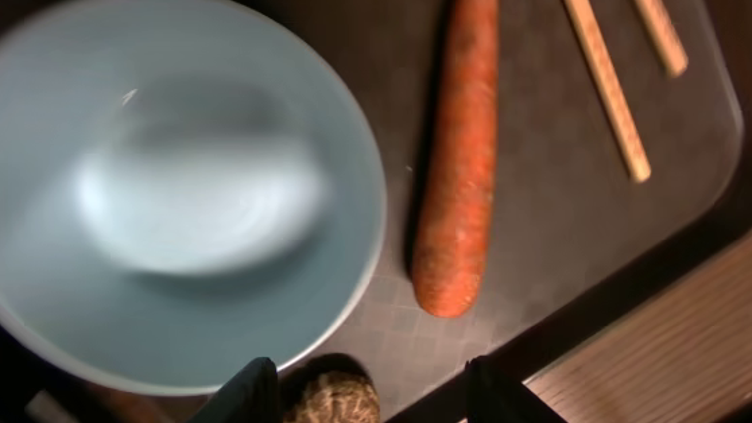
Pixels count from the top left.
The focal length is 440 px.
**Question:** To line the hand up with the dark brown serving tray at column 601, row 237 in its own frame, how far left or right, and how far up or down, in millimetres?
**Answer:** right: 108 mm / down: 23 mm

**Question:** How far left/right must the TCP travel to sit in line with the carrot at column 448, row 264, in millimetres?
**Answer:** right: 29 mm

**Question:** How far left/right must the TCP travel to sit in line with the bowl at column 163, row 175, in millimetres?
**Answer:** left: 80 mm

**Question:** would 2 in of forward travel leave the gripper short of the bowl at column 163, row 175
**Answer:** yes

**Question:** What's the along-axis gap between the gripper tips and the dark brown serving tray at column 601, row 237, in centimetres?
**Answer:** roughly 11.0 cm

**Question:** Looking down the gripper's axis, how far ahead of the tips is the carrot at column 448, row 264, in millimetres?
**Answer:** roughly 71 mm

